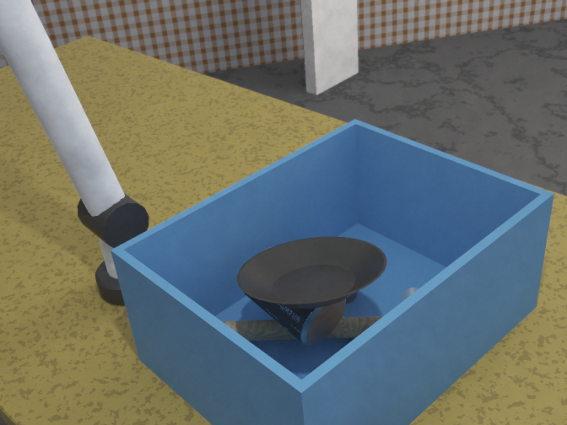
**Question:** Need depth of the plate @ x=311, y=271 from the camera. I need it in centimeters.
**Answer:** 82.3cm from the camera.

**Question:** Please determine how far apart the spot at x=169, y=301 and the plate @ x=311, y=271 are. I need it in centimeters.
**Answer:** roughly 17.7cm

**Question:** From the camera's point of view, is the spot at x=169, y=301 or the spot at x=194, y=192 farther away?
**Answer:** Looks like the spot at x=194, y=192.

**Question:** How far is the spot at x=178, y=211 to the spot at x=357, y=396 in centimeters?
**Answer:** Straight line: 56.8cm.

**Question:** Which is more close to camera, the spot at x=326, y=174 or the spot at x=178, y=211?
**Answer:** The spot at x=326, y=174 is in front.

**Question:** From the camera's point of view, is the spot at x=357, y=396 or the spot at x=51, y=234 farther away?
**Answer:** the spot at x=51, y=234

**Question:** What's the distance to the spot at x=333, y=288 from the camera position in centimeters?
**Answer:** I'd estimate 77.6cm.

